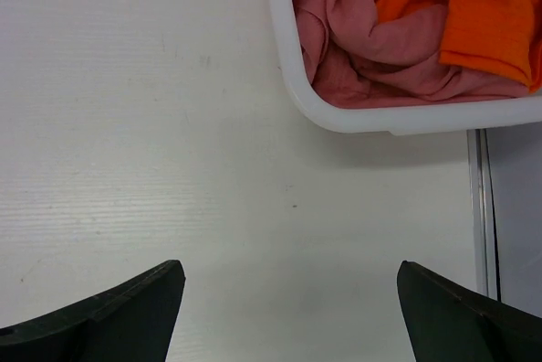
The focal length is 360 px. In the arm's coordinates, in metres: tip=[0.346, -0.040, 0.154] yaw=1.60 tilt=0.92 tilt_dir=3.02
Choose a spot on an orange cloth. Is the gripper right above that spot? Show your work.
Orange cloth: pixel (509, 38)
Going straight down, the gripper lands at: (254, 252)
Error right in the image ≈ 0.152 m
Error up in the image ≈ 0.140 m
Image right, in the arm's axes = (cos(yaw), sin(yaw)) = (cos(1.60), sin(1.60)) = (-0.029, 1.000)
Image up, in the arm's axes = (-sin(yaw), cos(yaw)) = (-1.000, -0.029)
Move = error right * image right + error up * image up = 0.152 * (-0.029, 1.000) + 0.140 * (-1.000, -0.029) = (-0.144, 0.148) m
Goal = tip + move = (0.346, -0.040) + (-0.144, 0.148) = (0.202, 0.108) m
Length of the move = sqrt((-0.144)^2 + 0.148^2) = 0.206 m
Lined up (within 0.02 m)? 0.206 >= 0.02, so no
